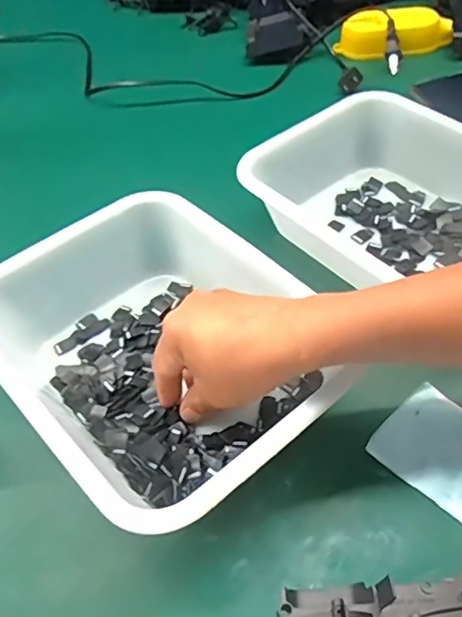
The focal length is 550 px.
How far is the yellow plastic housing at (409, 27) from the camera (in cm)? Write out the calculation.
Edges: (333, 46), (452, 36)
Actual span ≈ 14.4 cm
Span in pixels = √((452 - 333)² + (46 - 36)²) = 119 px
Distance from the camera = focal length · actual span / span in pixels = 550 · 14.4 / 119 = 66.6 cm
